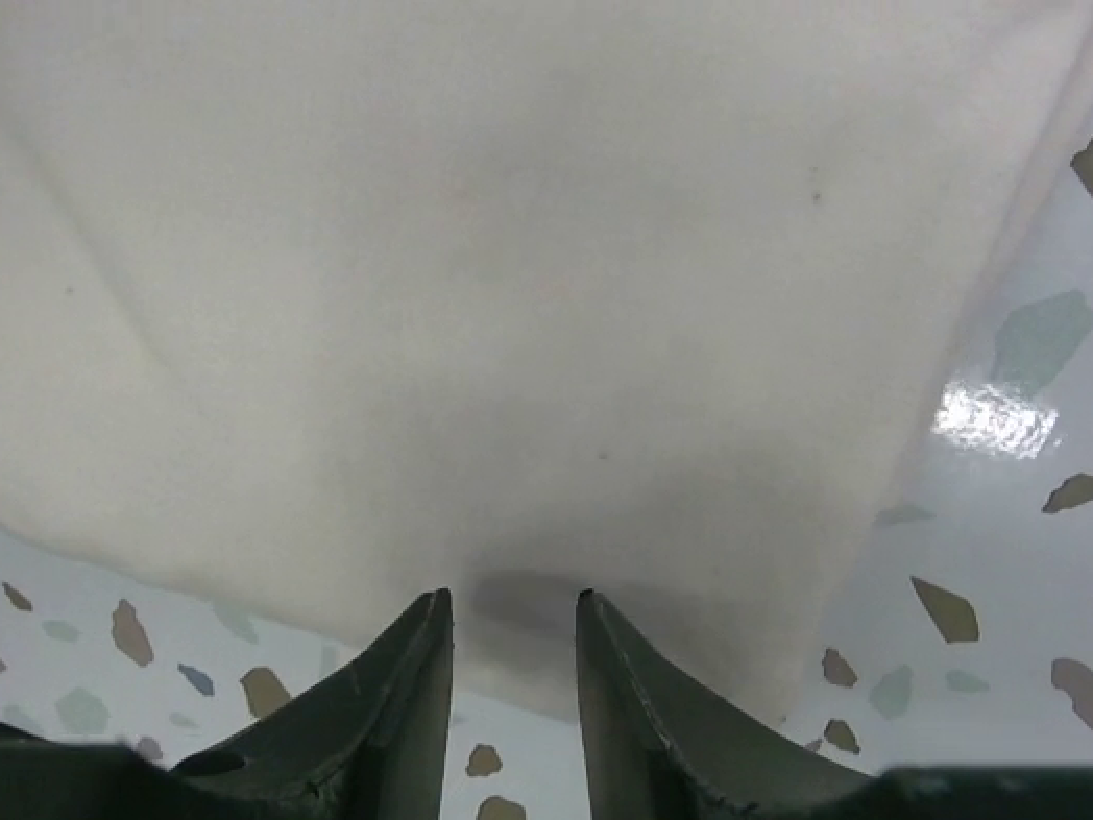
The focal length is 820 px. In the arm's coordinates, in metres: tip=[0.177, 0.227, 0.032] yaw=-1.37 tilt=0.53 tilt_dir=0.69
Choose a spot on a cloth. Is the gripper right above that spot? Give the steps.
Cloth: pixel (301, 311)
Going straight down, the gripper lands at: (536, 567)
Offset right in the image ≈ -0.043 m
Offset up in the image ≈ 0.051 m
Image right, in the arm's axes = (cos(yaw), sin(yaw)) = (cos(-1.37), sin(-1.37)) = (0.199, -0.980)
Image up, in the arm's axes = (-sin(yaw), cos(yaw)) = (0.980, 0.199)
Move = offset right × image right + offset up × image up = -0.043 × (0.199, -0.980) + 0.051 × (0.980, 0.199) = (0.041, 0.052) m
Target = tip + move = (0.177, 0.227) + (0.041, 0.052) = (0.218, 0.279) m
Distance to move = √(0.041² + 0.052²) = 0.066 m
Lined up (within 0.02 m)? 0.066 ≥ 0.02, so no
